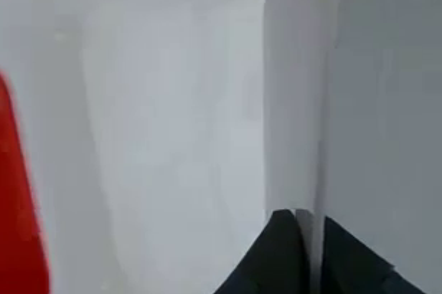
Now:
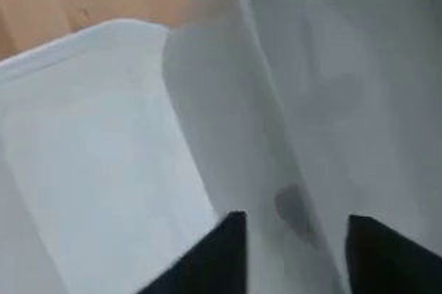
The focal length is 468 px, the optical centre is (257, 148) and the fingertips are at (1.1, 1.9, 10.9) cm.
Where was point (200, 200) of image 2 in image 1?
[250, 145]
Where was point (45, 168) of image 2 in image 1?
[111, 69]
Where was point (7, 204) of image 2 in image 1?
[70, 95]
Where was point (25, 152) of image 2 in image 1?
[97, 49]
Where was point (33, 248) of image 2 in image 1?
[83, 144]
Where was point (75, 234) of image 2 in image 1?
[123, 142]
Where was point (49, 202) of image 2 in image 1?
[107, 104]
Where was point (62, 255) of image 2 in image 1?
[106, 158]
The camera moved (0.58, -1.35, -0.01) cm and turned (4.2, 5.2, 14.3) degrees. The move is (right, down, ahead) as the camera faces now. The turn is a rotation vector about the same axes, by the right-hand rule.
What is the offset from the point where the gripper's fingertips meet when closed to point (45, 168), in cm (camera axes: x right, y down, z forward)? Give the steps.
Match in image 1: (111, 69)
Lens distortion: small
Without the rotation = (111, 69) rotated by (-4.2, -5.2, -14.3) degrees = (53, 146)
Disparity in y = 146 − 168 = -22 px
Pixels from centre = 146 − 148 = -2 px
Depth = (focal length × move down − pixels from centre × move ahead) ÷ disparity = (468 × (-1.35) − (-2) × (-0.01)) ÷ (-22) = (-631.8 − 0.02) ÷ (-22) = -631.82 ÷ (-22) = 28.7 cm
Right of the camera = (x − centre x) × depth ÷ focal length = (45 − 257) × 28.7 ÷ 468 = -13.0 cm
Down from the camera = (y − centre y) × depth ÷ focal length = (168 − 148) × 28.7 ÷ 468 = 1.2 cm
From the fingertips = (right, down, depth) − fingertips = (-13.0, 1.2, 28.7) − (1.1, 1.9, 10.9) = (-14.1, -0.7, 17.8) cm
Between the fingers? no
